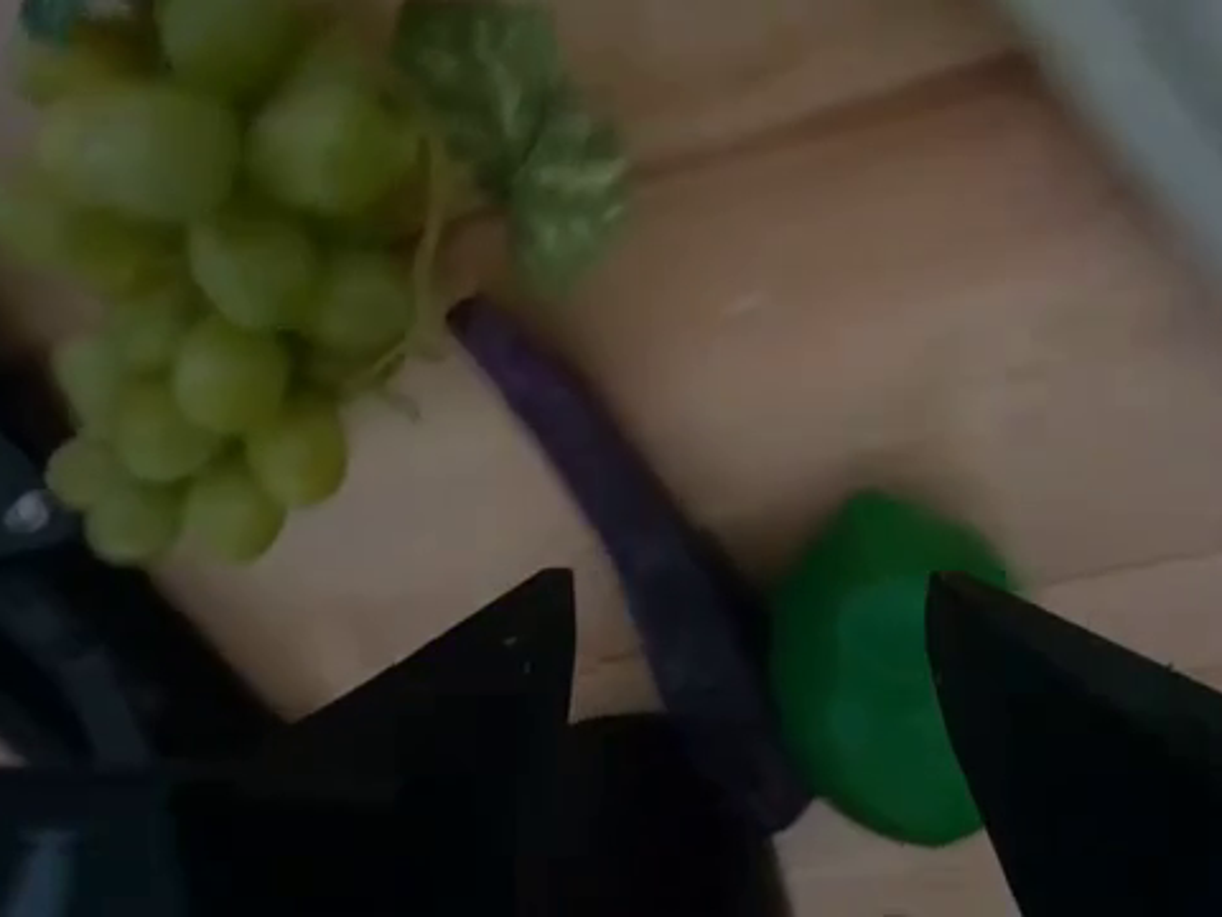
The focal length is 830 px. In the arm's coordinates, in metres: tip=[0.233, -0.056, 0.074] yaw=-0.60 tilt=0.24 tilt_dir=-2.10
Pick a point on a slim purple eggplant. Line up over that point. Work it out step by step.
Slim purple eggplant: at (617, 551)
Where the gripper would land: (724, 327)
Error right in the image ≈ -0.026 m
Error up in the image ≈ -0.057 m
Image right, in the arm's axes = (cos(yaw), sin(yaw)) = (cos(-0.60), sin(-0.60)) = (0.825, -0.565)
Image up, in the arm's axes = (-sin(yaw), cos(yaw)) = (0.565, 0.825)
Move = error right × image right + error up × image up = -0.026 × (0.825, -0.565) + (-0.057) × (0.565, 0.825) = (-0.054, -0.032) m
Target = tip + move = (0.233, -0.056) + (-0.054, -0.032) = (0.179, -0.088) m
Length of the move = √((-0.054)² + (-0.032)²) = 0.063 m
Lined up to begin with (within 0.02 m)? 0.063 ≥ 0.02, so no
